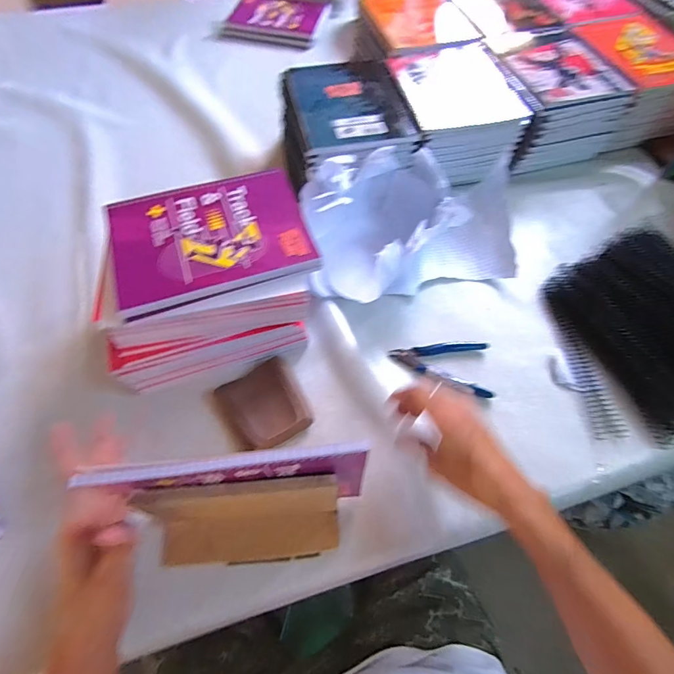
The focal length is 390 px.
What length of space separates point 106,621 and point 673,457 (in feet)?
1.873

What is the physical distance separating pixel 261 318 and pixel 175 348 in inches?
3.91

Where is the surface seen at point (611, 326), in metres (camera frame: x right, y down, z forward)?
(0.343, -0.013, 0.481)

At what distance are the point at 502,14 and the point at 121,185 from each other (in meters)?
0.763

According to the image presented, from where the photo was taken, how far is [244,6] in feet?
3.090

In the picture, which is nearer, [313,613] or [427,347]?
[427,347]

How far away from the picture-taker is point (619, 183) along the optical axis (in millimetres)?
649

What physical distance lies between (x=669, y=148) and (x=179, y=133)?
881 mm

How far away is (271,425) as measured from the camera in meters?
0.423

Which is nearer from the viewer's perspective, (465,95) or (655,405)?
(655,405)

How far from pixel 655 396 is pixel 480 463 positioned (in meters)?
0.296

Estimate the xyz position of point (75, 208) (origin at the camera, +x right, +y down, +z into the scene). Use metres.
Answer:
(-0.404, -0.198, 0.620)

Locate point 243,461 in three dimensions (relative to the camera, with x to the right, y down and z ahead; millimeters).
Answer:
(-64, 86, 270)

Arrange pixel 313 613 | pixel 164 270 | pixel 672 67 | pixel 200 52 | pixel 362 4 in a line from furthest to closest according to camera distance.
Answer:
pixel 200 52 → pixel 362 4 → pixel 672 67 → pixel 313 613 → pixel 164 270

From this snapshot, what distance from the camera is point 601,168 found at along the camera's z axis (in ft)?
2.198

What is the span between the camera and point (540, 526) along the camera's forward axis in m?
0.287

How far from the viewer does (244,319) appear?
1.408 feet

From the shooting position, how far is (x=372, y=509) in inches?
15.60

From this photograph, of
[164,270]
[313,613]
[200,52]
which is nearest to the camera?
[164,270]

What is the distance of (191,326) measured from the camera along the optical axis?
0.419m

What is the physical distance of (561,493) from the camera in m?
0.420

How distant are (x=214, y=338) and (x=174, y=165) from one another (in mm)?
467
